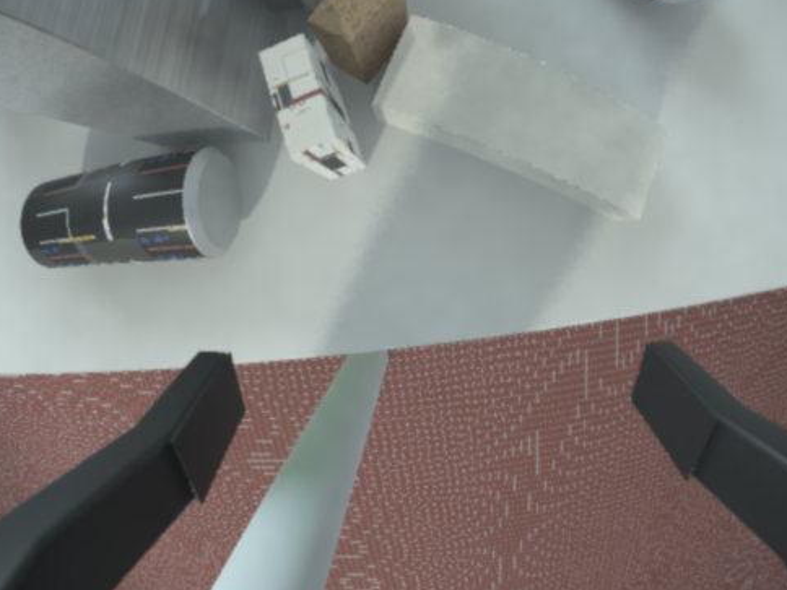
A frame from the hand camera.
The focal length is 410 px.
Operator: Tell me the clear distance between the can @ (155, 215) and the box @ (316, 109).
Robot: 4.2 centimeters
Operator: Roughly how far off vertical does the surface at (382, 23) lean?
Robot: 0°
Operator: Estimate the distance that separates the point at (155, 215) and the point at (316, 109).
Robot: 8.5 centimeters
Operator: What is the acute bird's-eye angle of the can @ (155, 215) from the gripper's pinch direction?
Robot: 0°
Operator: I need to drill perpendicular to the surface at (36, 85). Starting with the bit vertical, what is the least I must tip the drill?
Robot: 90°
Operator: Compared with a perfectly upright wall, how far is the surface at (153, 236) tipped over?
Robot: 57°
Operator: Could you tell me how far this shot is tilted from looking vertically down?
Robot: 10°
